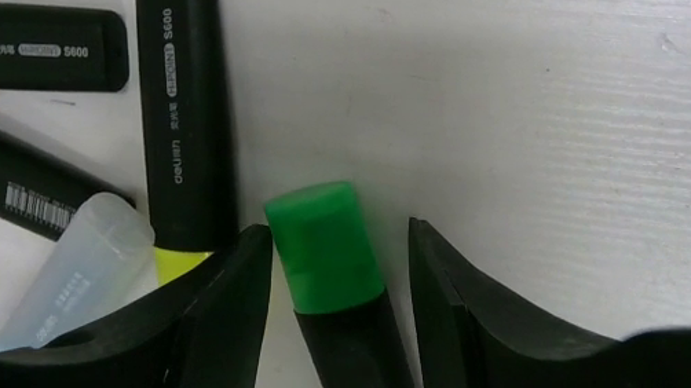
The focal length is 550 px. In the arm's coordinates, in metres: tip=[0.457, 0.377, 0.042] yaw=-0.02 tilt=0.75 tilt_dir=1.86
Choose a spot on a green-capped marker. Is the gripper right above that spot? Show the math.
Green-capped marker: pixel (318, 227)
Where the gripper would land: (340, 233)
Gap right in the picture ≈ -0.002 m
Gap up in the picture ≈ 0.004 m
Picture right, in the arm's axes = (cos(yaw), sin(yaw)) = (cos(-0.02), sin(-0.02)) = (1.000, -0.020)
Picture up, in the arm's axes = (-sin(yaw), cos(yaw)) = (0.020, 1.000)
Move = gap right × picture right + gap up × picture up = -0.002 × (1.000, -0.020) + 0.004 × (0.020, 1.000) = (-0.002, 0.004) m
New position = tip + move = (0.457, 0.377) + (-0.002, 0.004) = (0.455, 0.381) m
Distance to move = √((-0.002)² + 0.004²) = 0.004 m
Lined up (within 0.02 m)? 0.004 < 0.02, so yes
